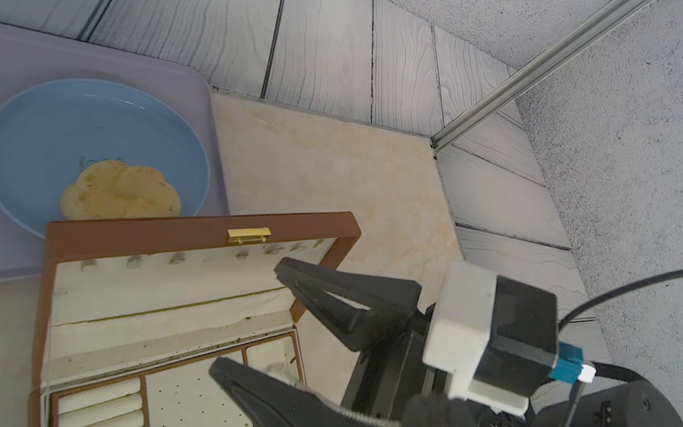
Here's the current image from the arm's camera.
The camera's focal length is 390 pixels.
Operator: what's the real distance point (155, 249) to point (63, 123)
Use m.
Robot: 0.292 metres.
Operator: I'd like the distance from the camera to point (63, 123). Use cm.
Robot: 50.7 centimetres.
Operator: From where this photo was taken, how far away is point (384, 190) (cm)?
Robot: 77.5 centimetres.
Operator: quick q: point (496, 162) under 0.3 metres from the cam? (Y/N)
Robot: N.
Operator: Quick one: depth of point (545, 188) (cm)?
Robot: 73.6 centimetres.
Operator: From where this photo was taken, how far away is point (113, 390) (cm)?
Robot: 40.3 centimetres.
